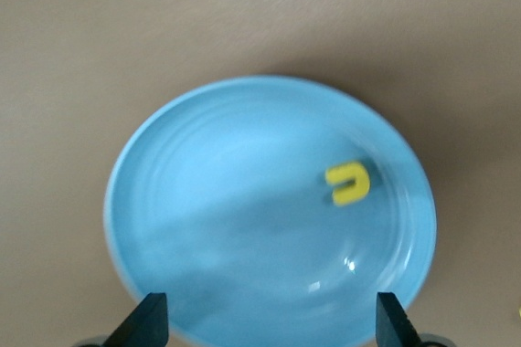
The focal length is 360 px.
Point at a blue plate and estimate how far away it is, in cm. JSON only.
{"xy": [228, 245], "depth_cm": 23.8}
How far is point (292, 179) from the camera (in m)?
0.220
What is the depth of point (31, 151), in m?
0.225
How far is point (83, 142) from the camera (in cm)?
22.2
